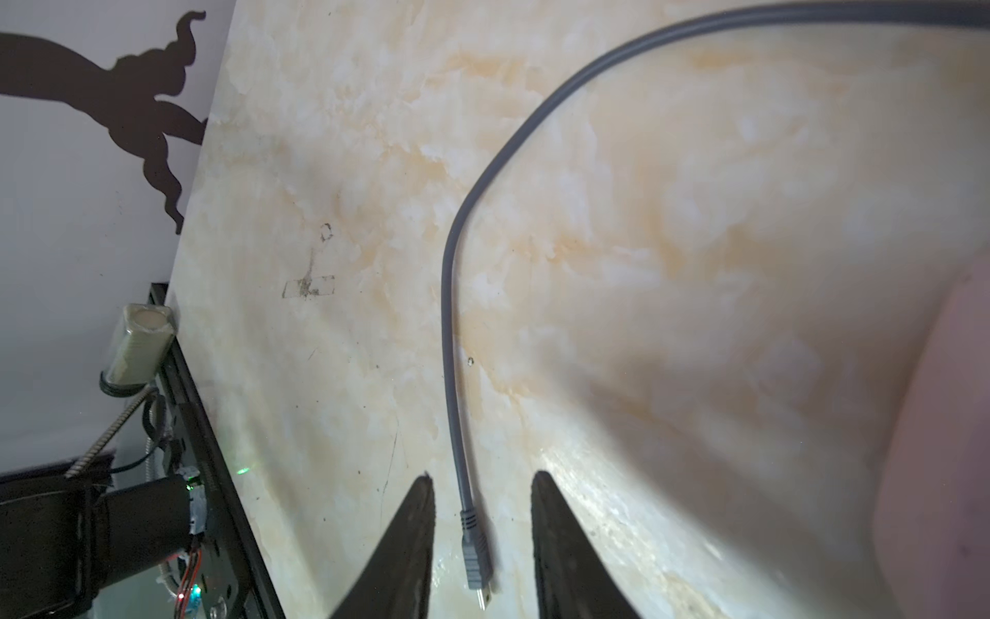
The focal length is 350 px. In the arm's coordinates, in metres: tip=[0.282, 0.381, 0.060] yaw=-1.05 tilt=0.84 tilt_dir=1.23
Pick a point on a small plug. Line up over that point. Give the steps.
Small plug: pixel (472, 536)
Going straight down, the gripper lands at: (556, 454)
Offset right in the image ≈ -0.036 m
Offset up in the image ≈ -0.035 m
Image right, in the arm's axes = (cos(yaw), sin(yaw)) = (cos(-1.05), sin(-1.05)) = (0.498, -0.867)
Image up, in the arm's axes = (-sin(yaw), cos(yaw)) = (0.867, 0.498)
Move = offset right × image right + offset up × image up = -0.036 × (0.498, -0.867) + (-0.035) × (0.867, 0.498) = (-0.048, 0.014) m
Goal = tip + move = (0.282, 0.381) + (-0.048, 0.014) = (0.234, 0.395) m
Distance to move = √((-0.048)² + 0.014²) = 0.050 m
Lined up to begin with (within 0.02 m)? 0.050 ≥ 0.02, so no
